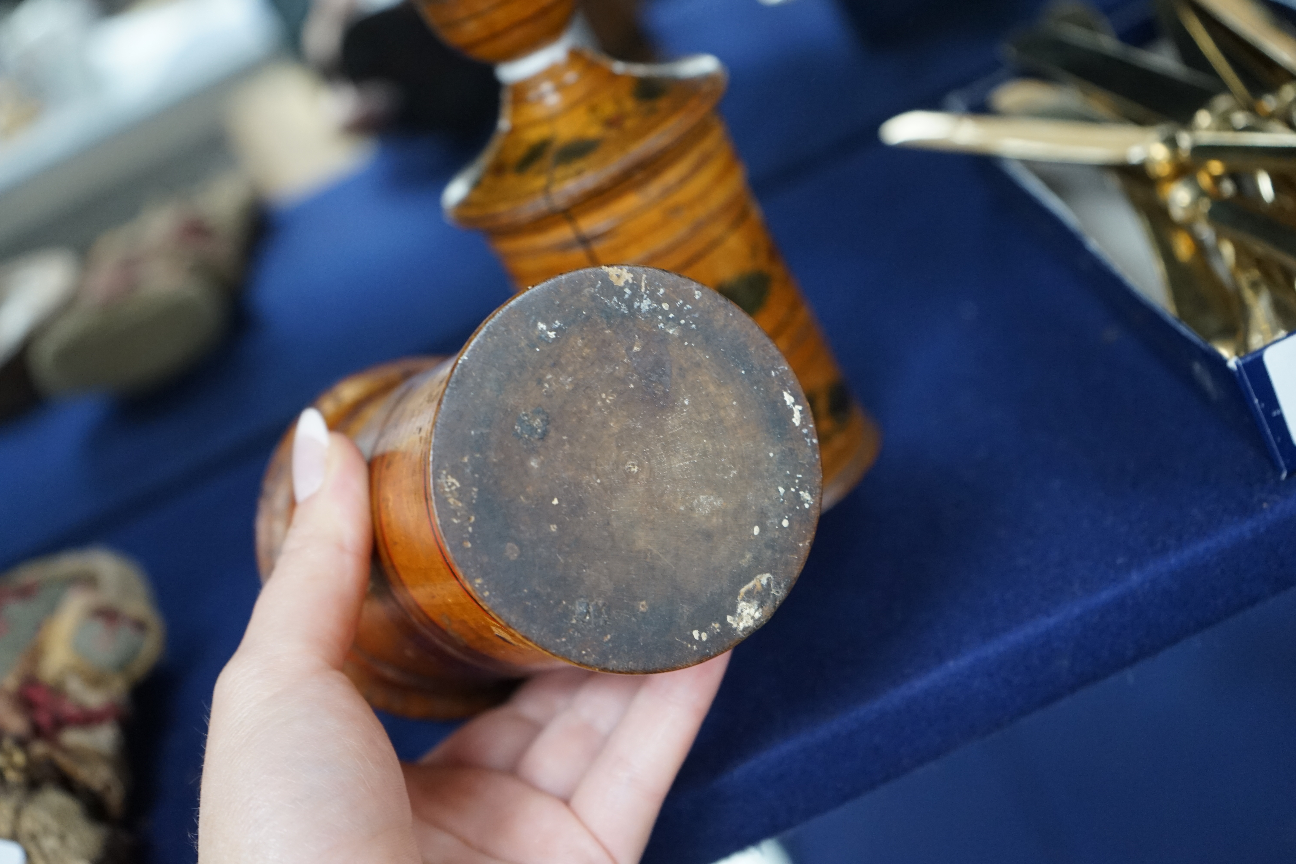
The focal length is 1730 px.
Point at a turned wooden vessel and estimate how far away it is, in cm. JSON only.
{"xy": [572, 492], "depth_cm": 31.6}
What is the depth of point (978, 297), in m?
0.47
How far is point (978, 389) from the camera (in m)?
0.44
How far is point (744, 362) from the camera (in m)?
0.33
